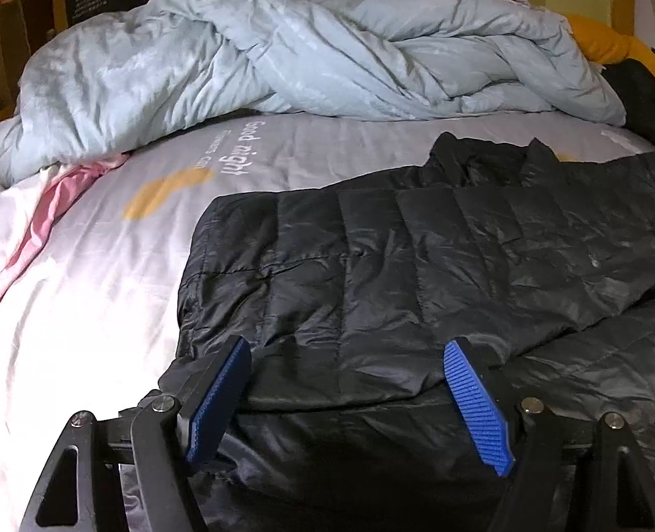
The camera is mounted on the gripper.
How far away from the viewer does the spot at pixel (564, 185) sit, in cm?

25.4 centimeters.

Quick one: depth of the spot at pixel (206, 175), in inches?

15.3 inches.

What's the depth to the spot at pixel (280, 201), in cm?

24.3 centimeters.

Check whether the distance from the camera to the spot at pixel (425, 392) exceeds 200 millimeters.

Nope.

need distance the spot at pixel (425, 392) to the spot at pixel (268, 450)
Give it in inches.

3.0 inches.

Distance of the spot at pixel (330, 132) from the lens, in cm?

47.3 centimeters.

